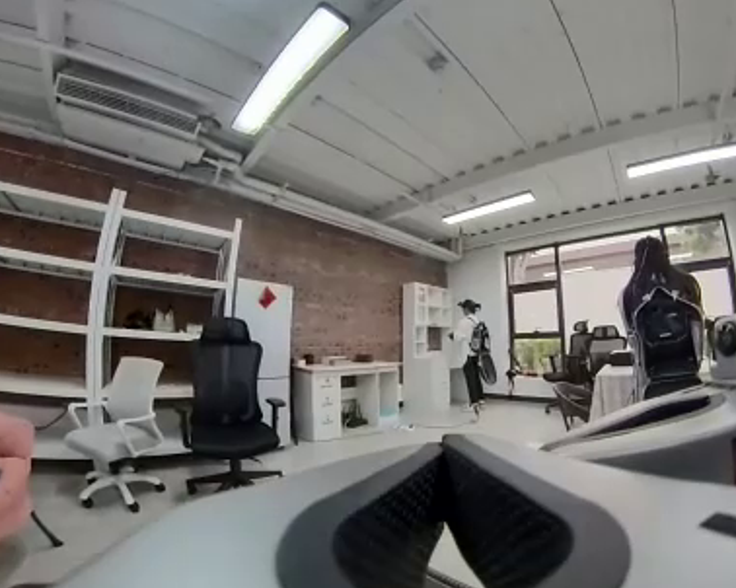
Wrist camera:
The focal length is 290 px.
Operator: Which is farther away in this picture, the surface at column 273, row 441 or the surface at column 215, row 378? Answer in JSON.
Robot: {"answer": "surface at column 215, row 378"}
Operator: How far is the surface at column 511, row 347 from me, looking through this camera in m? Answer in JSON.
Robot: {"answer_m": 3.85}
Operator: what depth is the surface at column 261, row 59 at
[m] Answer in JSON.
Robot: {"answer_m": 1.57}
Operator: What's the distance from my viewpoint to the surface at column 604, row 341 in m? Answer in JSON.
Robot: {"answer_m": 2.62}
Operator: Looking at this photo, what's the depth of the surface at column 337, row 137 in m? Answer in JSON.
Robot: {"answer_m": 2.40}
Operator: Judge whether the surface at column 624, row 168 lies more than 0.99m away from the camera. Answer in JSON.
Robot: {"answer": true}
